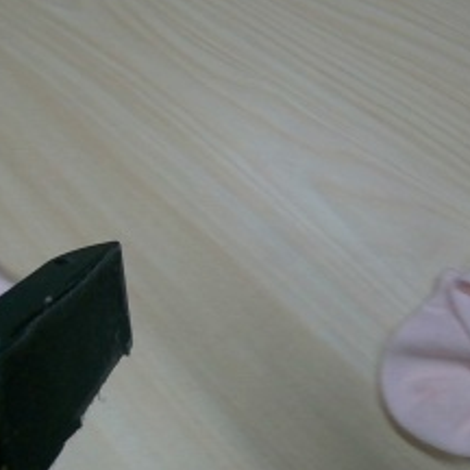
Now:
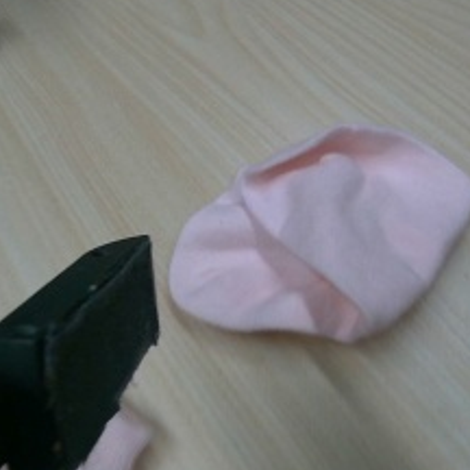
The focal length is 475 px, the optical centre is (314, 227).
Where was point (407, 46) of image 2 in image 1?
out of view
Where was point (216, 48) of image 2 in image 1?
[89, 16]
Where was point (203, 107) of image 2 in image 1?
[79, 64]
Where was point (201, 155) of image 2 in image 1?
[78, 101]
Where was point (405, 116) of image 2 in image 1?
[248, 53]
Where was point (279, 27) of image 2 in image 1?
out of view
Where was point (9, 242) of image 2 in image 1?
out of view
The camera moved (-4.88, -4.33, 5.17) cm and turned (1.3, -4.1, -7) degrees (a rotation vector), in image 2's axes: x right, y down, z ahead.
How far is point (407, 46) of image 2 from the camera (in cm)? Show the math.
Match in image 1: out of view, so can't triangulate
Depth by eye ~ 24.4 cm
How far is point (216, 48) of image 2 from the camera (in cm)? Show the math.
Match in image 1: (89, 16)
Lens distortion: small
Without the rotation = (89, 16) rotated by (-1.3, 4.1, 7) degrees = (157, 12)
Parallax in x = 157 - 216 = -59 px
Pixels from centre = 157 - 314 = -157 px
Depth = (focal length * move right - pixels from centre * move ahead) / parallax = (475 * (-4.88) - (-157) * 5.17) / (-59) = (-2318 - (-811.69)) / (-59) = -1506.31 / (-59) = 25.5 cm
